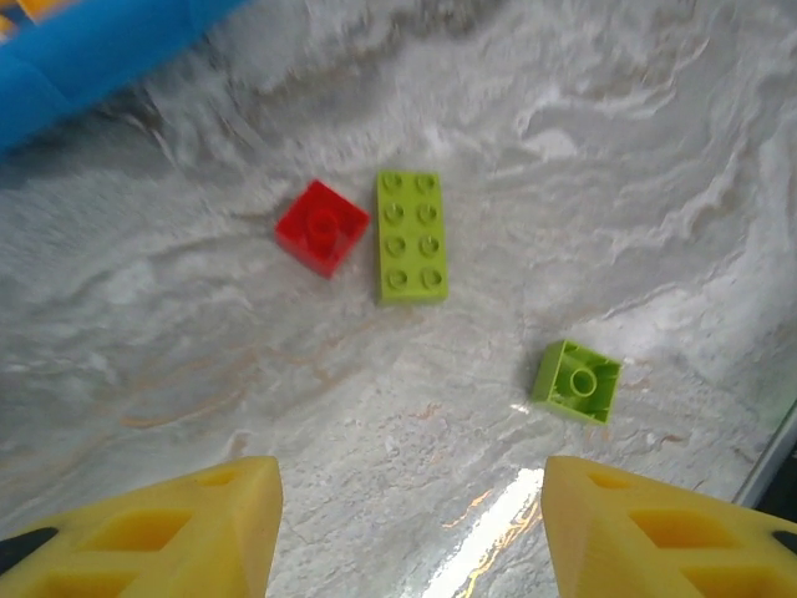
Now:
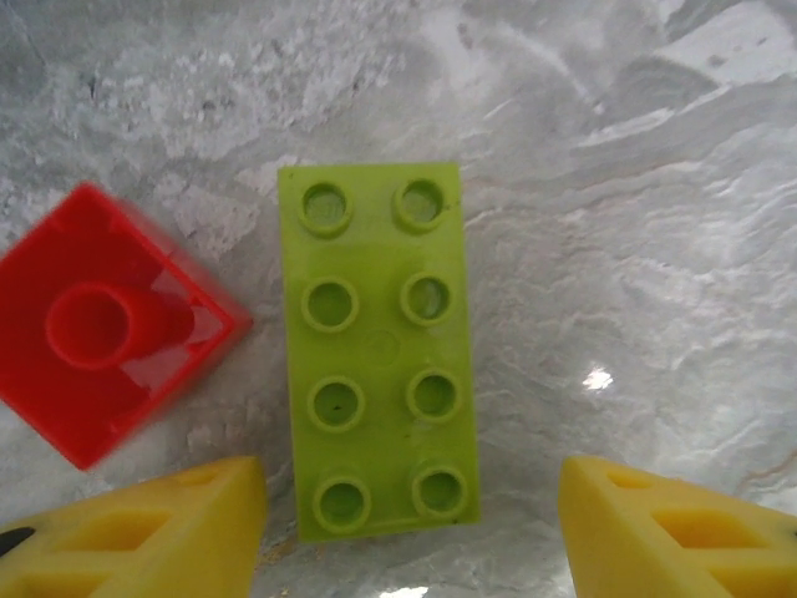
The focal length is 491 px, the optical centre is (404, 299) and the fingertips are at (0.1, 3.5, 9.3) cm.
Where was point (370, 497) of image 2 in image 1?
[409, 278]
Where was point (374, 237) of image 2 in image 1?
[410, 192]
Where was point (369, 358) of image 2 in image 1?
[409, 231]
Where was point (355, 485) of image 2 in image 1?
[404, 272]
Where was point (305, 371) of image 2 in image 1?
[386, 234]
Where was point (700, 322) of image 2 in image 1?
[541, 249]
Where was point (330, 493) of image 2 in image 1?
[395, 274]
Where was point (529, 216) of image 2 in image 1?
[467, 202]
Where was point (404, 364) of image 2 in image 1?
[421, 234]
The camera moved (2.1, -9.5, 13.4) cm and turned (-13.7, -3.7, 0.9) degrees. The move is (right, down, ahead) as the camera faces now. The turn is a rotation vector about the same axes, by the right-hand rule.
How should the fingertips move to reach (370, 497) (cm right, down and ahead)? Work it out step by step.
Same point in image 1: (409, 278)
Lens distortion: small
Without the rotation = (409, 278) rotated by (13.7, 3.7, -0.9) degrees = (440, 156)
Disparity in y = 156 − 497 = -341 px
Pixels from centre = 156 − 299 = -143 px
Depth = (focal length × move down − pixels from centre × move ahead) ÷ disparity = (491 × (-9.5) − (-143) × 13.4) ÷ (-341) = (-4664.5 − (-1916.2)) ÷ (-341) = -2748.3 ÷ (-341) = 8.1 cm
Right of the camera = (x − centre x) × depth ÷ focal length = (370 − 404) × 8.1 ÷ 491 = -0.6 cm
Down from the camera = (y − centre y) × depth ÷ focal length = (497 − 299) × 8.1 ÷ 491 = 3.3 cm
Offset = (right, down, depth) − fingertips = (-0.6, 3.3, 8.1) − (0.1, 3.5, 9.3) = (-0.7, -0.2, -1.2) cm
Between the fingers? yes
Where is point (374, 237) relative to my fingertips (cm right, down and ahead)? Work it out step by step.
Same point in image 1: (410, 192)
Lens distortion: small
Without the rotation = (410, 192) rotated by (13.7, 3.7, -0.9) degrees = (441, 59)
Disparity in y = 59 − 237 = -178 px
Pixels from centre = 59 − 299 = -240 px
Depth = (focal length × move down − pixels from centre × move ahead) ÷ disparity = (491 × (-9.5) − (-240) × 13.4) ÷ (-178) = (-4664.5 − (-3216)) ÷ (-178) = -1448.5 ÷ (-178) = 8.1 cm
Right of the camera = (x − centre x) × depth ÷ focal length = (374 − 404) × 8.1 ÷ 491 = -0.5 cm
Down from the camera = (y − centre y) × depth ÷ focal length = (237 − 299) × 8.1 ÷ 491 = -1.0 cm
Offset = (right, down, depth) − fingertips = (-0.5, -1.0, 8.1) − (0.1, 3.5, 9.3) = (-0.6, -4.5, -1.2) cm
Between the fingers? no
